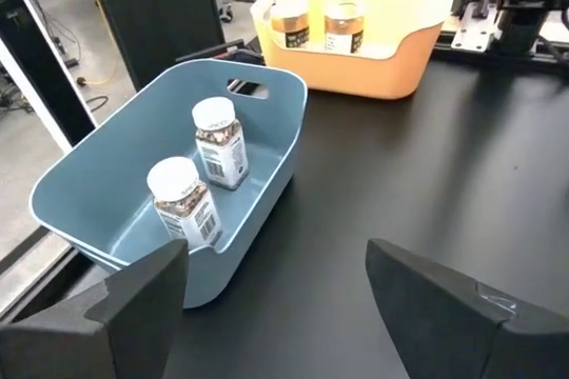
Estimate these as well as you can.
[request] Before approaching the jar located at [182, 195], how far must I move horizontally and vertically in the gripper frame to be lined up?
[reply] Left: 0.07 meters, then down: 0.05 meters
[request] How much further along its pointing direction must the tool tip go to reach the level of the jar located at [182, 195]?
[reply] 0.19 meters
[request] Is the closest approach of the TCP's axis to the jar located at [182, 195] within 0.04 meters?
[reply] No
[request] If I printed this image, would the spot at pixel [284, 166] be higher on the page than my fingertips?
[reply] Yes
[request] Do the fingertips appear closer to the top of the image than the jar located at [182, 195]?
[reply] No
